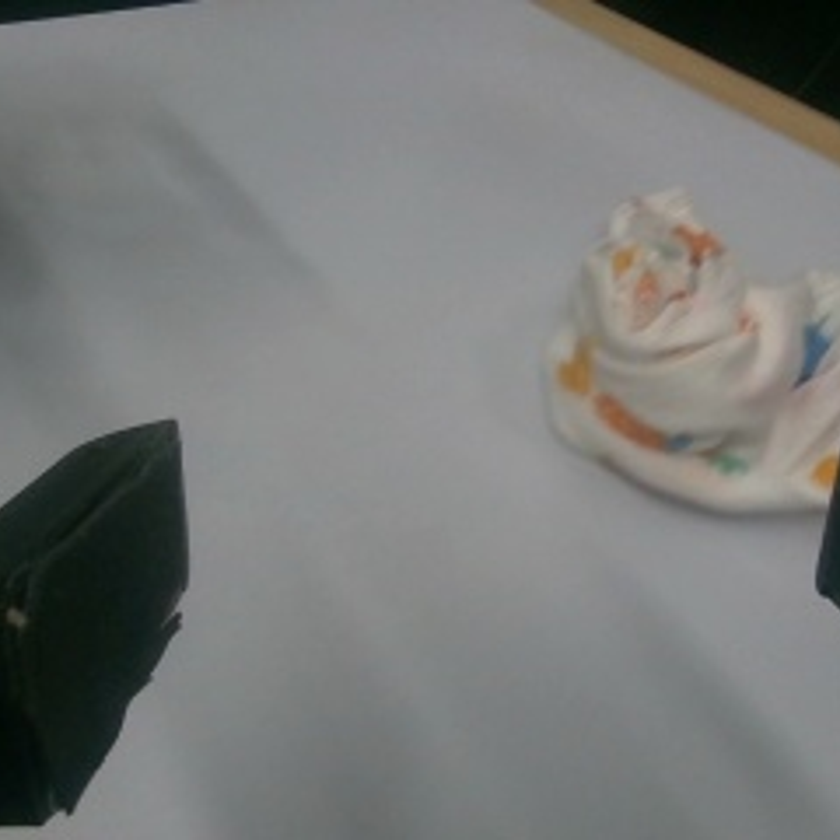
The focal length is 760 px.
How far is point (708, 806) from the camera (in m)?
0.181
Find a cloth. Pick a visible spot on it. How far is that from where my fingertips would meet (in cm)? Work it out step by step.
Where the fingertips would meet: pixel (486, 463), depth ≈ 11.2 cm
Cloth: pixel (712, 369), depth ≈ 22.6 cm
Forward = object depth - fingertip depth = 22.6 - 11.2 = 11.4 cm
Right of the fingertips ≈ 7.6 cm
Down from the fingertips ≈ -2.1 cm
Straight-line distance = √(forward² + right² + down²) = √(11.4² + 7.6² + (-2.1)²) = 13.9 cm
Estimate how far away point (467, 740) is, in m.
0.189
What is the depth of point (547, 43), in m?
0.510
